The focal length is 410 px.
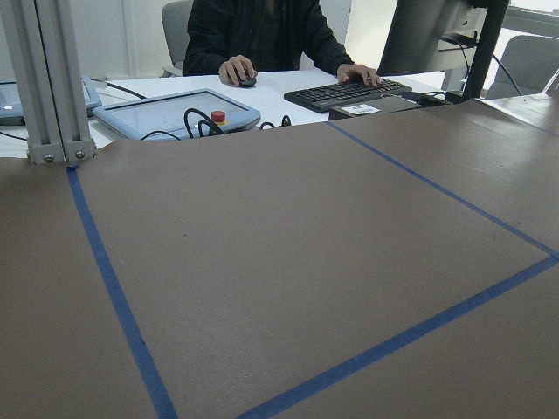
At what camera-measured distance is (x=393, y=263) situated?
373 millimetres

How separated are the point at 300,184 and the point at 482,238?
0.21 metres

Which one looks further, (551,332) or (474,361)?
(551,332)

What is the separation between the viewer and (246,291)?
1.064 ft

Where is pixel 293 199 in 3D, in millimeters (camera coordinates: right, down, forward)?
(15, -13, 454)

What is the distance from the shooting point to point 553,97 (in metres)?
0.98

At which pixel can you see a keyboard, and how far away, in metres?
[349,92], 1.131 metres

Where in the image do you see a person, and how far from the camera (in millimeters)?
[262, 35], 1264 millimeters

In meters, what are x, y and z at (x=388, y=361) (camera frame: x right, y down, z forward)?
(0.075, 0.104, 0.279)

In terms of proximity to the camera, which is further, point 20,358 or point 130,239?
point 130,239

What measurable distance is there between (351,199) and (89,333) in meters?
0.30

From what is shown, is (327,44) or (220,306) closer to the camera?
(220,306)

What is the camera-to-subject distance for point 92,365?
25.6 centimetres

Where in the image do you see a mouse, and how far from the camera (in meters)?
(247,82), 1.110 meters

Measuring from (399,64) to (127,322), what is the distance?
2.555ft

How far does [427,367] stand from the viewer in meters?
0.28

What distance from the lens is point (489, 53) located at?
911 mm

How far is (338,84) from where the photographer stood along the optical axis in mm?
1193

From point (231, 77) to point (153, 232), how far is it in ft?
2.69

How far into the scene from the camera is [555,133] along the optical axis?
2.443ft
